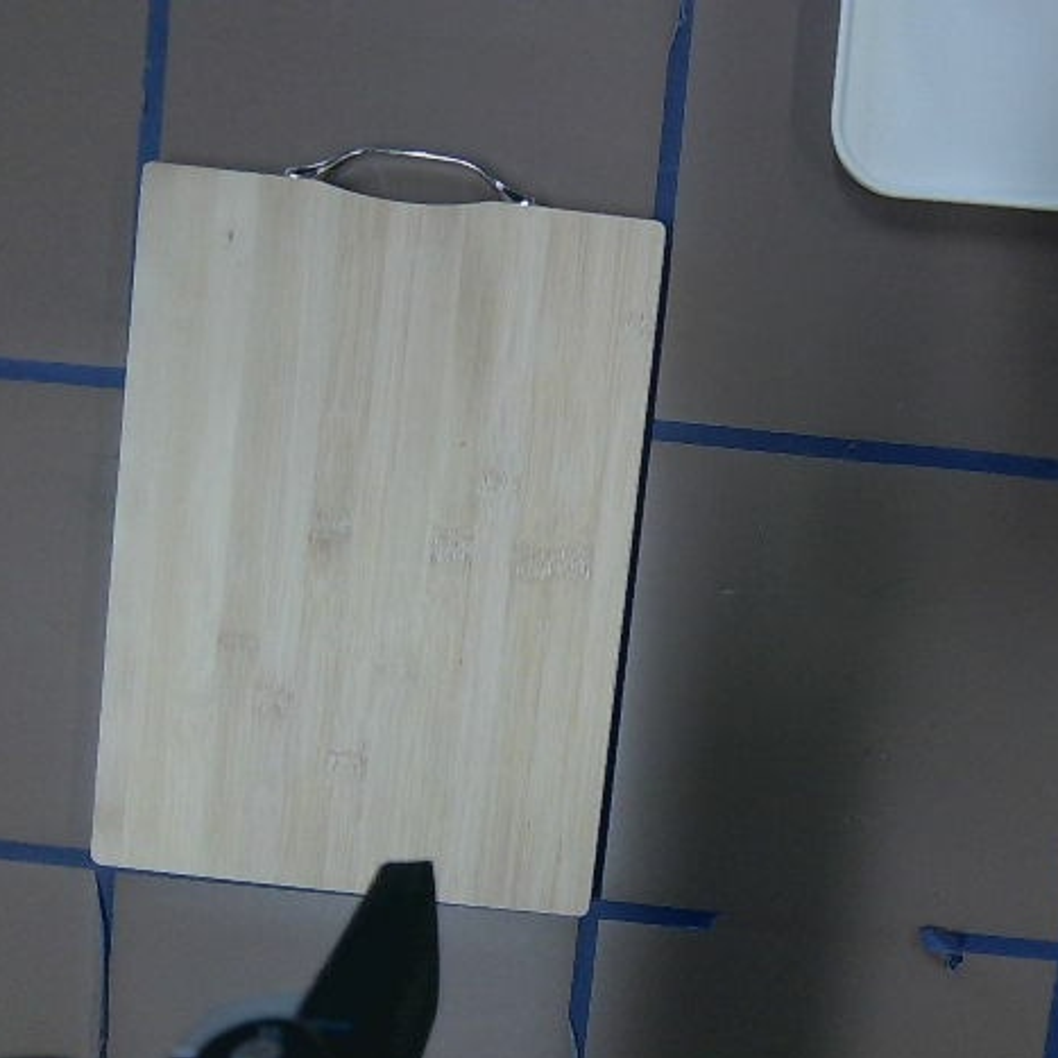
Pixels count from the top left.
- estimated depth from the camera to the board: 50.3 centimeters
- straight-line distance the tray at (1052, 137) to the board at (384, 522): 36.2 centimeters
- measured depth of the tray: 48.8 centimeters
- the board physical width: 24.6 centimeters
